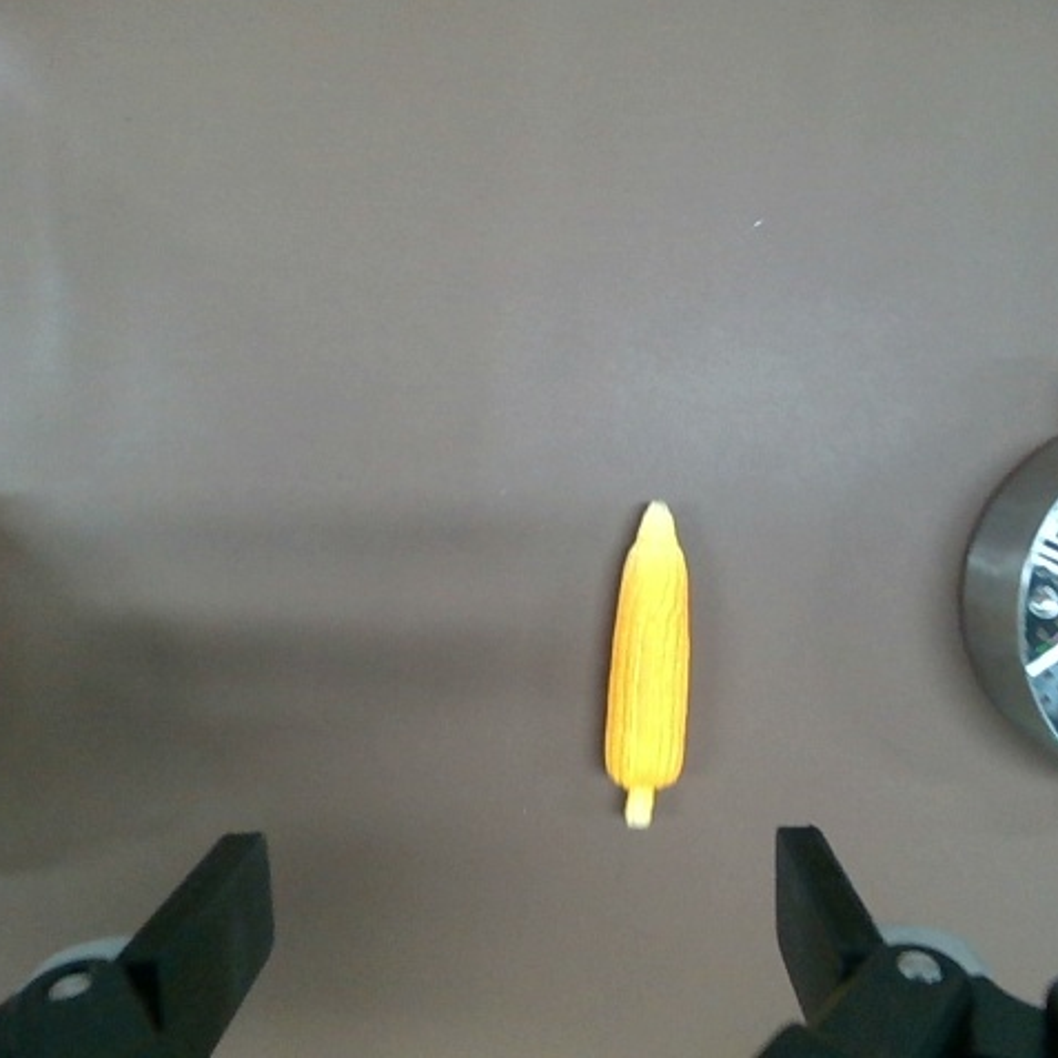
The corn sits 52.9 centimetres from the camera.
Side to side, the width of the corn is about 4.5 centimetres.
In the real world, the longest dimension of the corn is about 20.9 centimetres.
